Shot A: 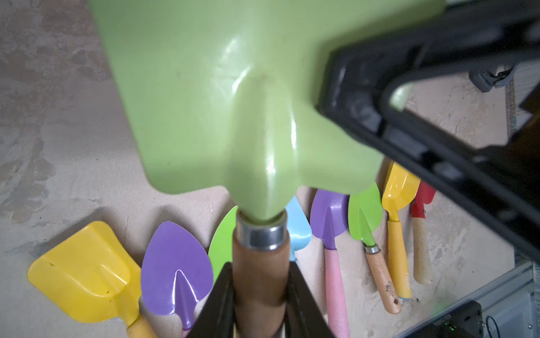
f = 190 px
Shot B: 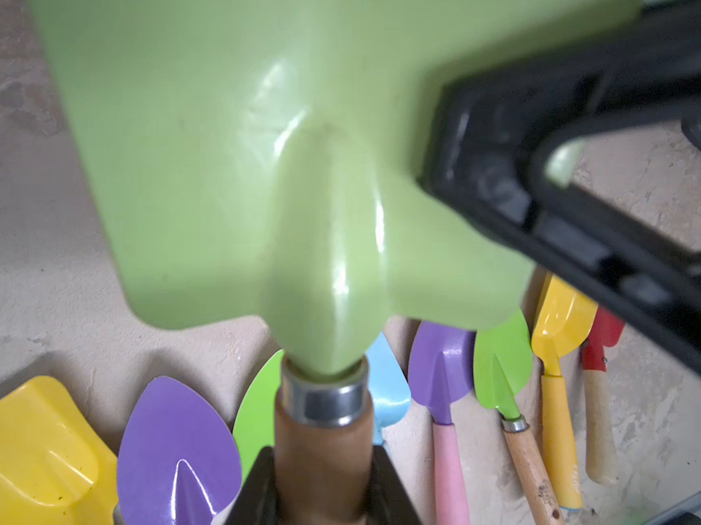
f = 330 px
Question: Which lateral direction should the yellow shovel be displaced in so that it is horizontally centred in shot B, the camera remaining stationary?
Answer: Right

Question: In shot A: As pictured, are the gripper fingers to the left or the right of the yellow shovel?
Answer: Right

